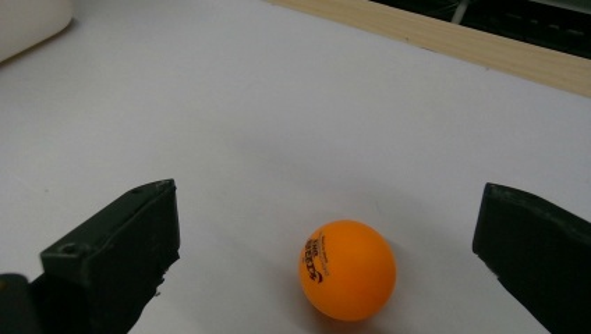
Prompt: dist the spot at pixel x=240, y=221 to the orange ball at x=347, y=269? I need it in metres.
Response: 0.069 metres.

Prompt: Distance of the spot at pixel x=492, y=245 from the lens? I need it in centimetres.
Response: 8.3 centimetres.

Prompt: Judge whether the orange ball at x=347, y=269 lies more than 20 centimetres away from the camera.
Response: Nope.

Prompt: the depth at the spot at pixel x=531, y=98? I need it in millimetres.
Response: 218 millimetres.

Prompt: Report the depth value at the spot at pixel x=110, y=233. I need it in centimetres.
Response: 5.5 centimetres.

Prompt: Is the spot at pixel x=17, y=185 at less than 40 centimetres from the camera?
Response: Yep.

